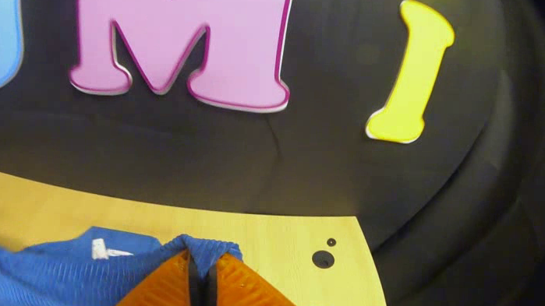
Input: In this picture, how far from the camera is the white neck label, in cm? Format: JSON
Output: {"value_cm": 36.2}
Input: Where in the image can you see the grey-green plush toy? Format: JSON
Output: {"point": null}
Input: Does this frame include the table? Format: JSON
Output: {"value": true}
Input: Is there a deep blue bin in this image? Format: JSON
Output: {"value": false}
Input: Checking: how far is the spot at pixel column 242, row 279 from the spot at pixel column 164, row 25, in cm? Format: JSON
Output: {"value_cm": 33.8}
